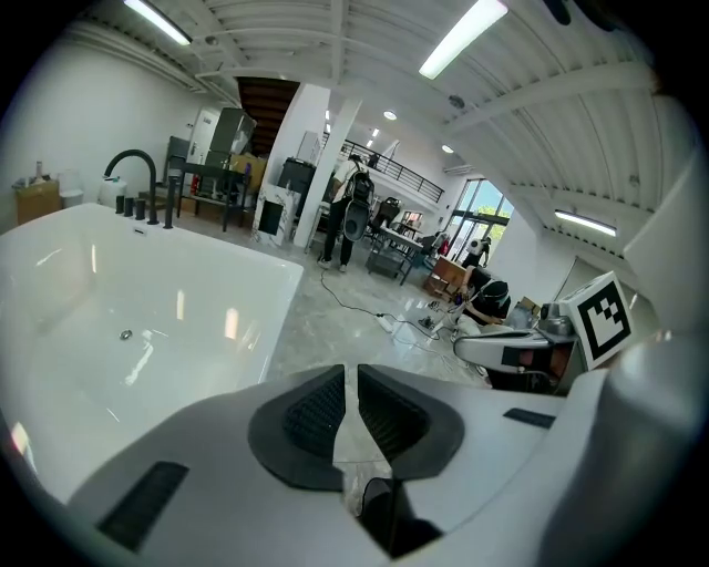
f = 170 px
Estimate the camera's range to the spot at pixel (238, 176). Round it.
1.8 metres

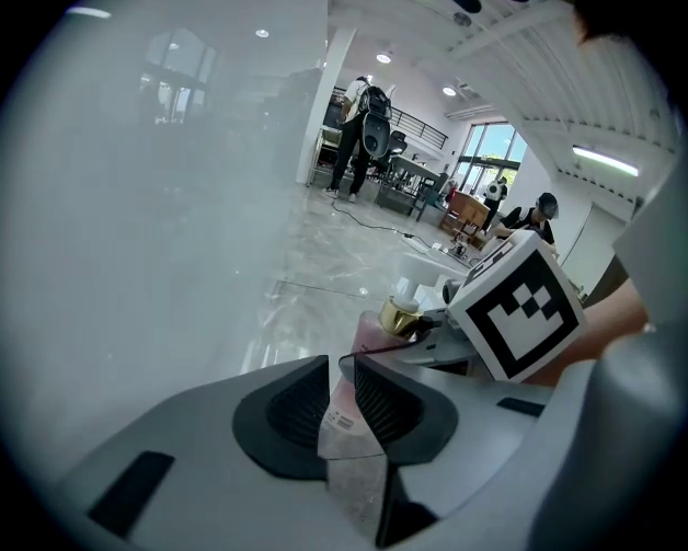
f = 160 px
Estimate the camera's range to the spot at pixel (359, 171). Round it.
1.7 metres

